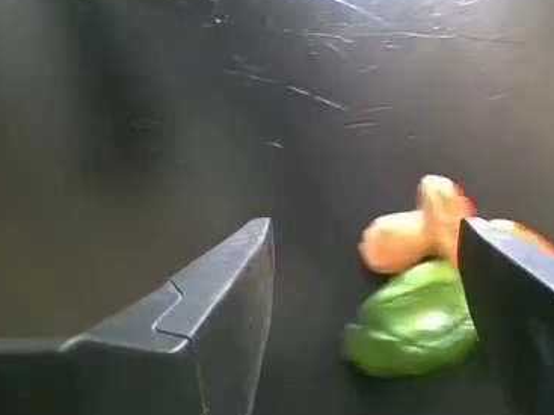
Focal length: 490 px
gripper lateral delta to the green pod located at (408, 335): 0.9 cm to the right
